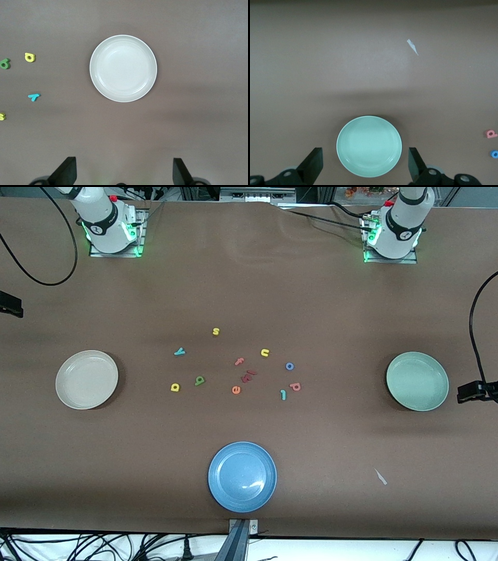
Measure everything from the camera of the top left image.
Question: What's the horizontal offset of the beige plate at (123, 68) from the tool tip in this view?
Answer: left: 2.7 centimetres

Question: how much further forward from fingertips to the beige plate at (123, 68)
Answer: 35.3 centimetres

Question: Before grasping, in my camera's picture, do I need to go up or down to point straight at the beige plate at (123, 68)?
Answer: up

